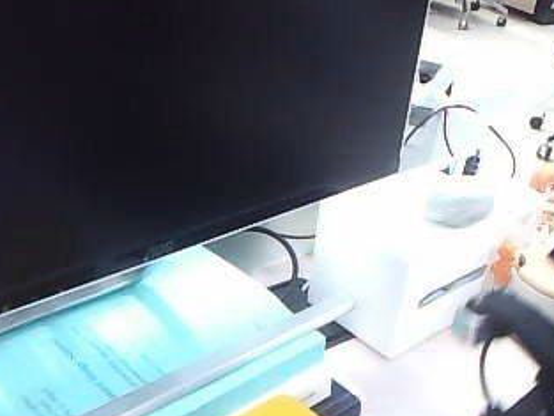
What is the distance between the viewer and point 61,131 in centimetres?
46.5

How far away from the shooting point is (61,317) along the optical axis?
62.3cm

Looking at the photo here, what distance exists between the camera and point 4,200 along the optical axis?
0.458 metres

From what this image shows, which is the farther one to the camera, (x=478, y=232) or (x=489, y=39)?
(x=489, y=39)

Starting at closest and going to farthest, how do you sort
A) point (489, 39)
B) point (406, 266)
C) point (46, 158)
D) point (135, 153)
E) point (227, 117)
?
1. point (46, 158)
2. point (135, 153)
3. point (227, 117)
4. point (406, 266)
5. point (489, 39)

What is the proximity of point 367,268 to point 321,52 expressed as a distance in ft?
0.810

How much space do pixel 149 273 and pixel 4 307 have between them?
0.671ft

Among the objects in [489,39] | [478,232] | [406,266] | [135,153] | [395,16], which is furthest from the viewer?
[489,39]

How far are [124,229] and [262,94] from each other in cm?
13.4

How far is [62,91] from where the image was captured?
455 millimetres

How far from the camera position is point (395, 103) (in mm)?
684

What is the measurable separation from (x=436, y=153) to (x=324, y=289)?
23.5cm

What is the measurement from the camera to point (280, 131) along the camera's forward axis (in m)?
0.596

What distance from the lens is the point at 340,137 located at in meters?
0.649

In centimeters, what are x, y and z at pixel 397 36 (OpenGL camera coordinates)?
(9.8, 14.0, -64.7)

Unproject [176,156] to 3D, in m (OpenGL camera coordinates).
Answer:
(-0.066, 0.034, -0.535)

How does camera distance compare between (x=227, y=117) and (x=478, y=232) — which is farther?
(x=478, y=232)

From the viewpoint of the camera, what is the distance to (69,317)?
2.048ft

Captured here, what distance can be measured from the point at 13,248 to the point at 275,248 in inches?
16.48

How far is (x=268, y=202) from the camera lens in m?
0.619

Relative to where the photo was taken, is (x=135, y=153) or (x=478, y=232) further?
(x=478, y=232)

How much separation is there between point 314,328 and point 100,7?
30.7 centimetres

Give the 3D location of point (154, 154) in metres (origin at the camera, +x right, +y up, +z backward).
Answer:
(-0.078, 0.034, -0.520)
